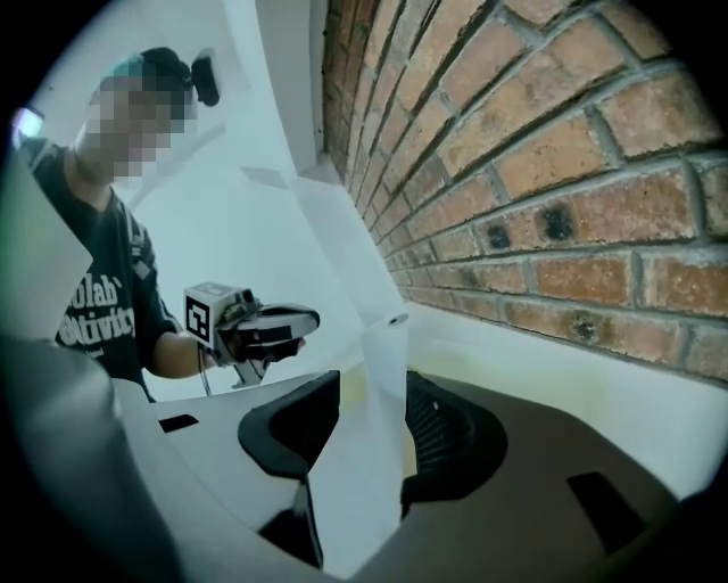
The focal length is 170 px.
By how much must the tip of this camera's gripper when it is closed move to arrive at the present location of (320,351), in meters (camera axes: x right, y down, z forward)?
(-0.213, 0.211, 0.611)

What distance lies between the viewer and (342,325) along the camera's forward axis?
2.380ft

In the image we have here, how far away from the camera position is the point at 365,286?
683 mm

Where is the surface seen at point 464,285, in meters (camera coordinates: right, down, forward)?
(0.174, -0.011, 0.294)

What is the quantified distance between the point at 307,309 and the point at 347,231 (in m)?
0.494

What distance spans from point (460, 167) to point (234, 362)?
15.40 inches

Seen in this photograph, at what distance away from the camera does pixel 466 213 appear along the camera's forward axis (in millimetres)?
211

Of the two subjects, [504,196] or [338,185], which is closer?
[504,196]

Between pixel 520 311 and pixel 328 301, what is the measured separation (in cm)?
63.6

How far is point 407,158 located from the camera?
25.1cm

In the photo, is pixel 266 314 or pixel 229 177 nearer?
pixel 266 314

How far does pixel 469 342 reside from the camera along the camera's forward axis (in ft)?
0.881

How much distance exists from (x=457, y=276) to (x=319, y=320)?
25.4 centimetres

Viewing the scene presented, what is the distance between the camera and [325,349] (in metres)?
0.722

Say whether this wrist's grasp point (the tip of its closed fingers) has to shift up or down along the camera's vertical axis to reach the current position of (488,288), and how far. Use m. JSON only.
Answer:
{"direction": "up", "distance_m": 0.057}

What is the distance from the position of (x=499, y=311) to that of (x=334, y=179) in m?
0.718

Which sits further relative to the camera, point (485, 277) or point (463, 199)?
point (485, 277)

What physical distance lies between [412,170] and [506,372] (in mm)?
341

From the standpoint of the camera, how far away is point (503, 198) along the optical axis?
5.91 inches

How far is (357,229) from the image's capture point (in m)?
0.657

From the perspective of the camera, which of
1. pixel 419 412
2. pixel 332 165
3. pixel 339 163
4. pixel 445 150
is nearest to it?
pixel 419 412

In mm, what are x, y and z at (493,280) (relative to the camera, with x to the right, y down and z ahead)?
(183, -16, 225)

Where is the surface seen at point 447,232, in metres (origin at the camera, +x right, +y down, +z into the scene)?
(0.130, -0.098, 0.268)

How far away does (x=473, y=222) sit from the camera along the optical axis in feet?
0.683

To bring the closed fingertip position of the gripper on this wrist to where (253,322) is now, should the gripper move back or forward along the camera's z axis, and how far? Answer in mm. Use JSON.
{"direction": "forward", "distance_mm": 91}

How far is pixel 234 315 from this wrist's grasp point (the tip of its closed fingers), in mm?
202

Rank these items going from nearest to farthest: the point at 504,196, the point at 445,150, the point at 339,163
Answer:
the point at 504,196 → the point at 445,150 → the point at 339,163
